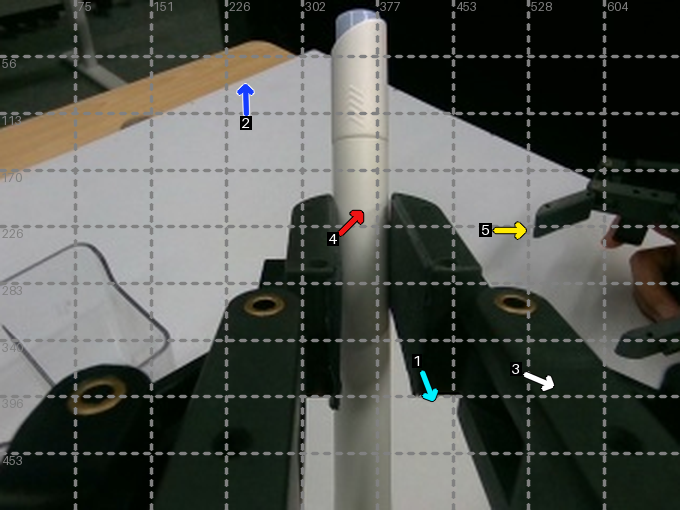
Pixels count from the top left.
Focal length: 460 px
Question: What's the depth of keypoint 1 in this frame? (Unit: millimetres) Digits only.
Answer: 287

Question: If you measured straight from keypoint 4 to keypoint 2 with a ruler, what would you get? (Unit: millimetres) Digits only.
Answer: 469

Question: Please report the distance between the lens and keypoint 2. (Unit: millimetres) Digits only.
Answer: 515

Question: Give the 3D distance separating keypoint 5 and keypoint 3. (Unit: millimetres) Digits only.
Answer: 380

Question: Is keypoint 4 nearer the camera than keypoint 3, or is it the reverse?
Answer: keypoint 3

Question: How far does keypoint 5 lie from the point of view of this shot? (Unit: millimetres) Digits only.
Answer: 409

